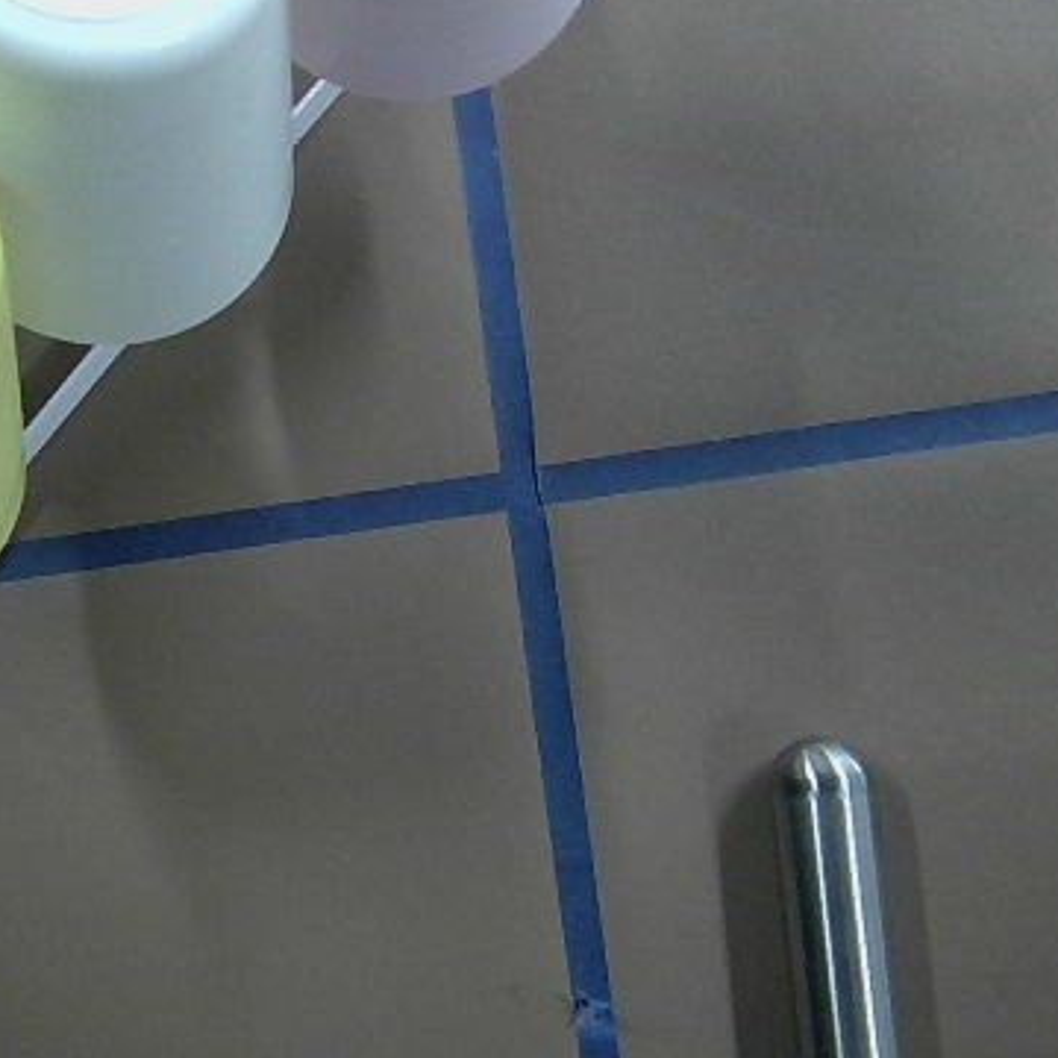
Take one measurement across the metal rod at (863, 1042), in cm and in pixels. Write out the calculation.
Real size ≈ 1.7 cm
Endpoints: (818, 1047), (894, 1039)
Size in the image = √((894 - 818)² + (1047 - 1039)²) = 76 px
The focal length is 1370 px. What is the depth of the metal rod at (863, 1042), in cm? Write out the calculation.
Depth = focal length × real size / size in the image = 1370 × 1.7 / 76 = 30.6 cm
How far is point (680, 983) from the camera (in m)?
0.343
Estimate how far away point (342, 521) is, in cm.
34.7
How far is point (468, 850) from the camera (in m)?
0.347
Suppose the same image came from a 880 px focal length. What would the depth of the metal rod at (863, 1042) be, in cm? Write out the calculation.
Depth = focal length × real size / size in the image = 880 × 1.7 / 76 = 19.7 cm
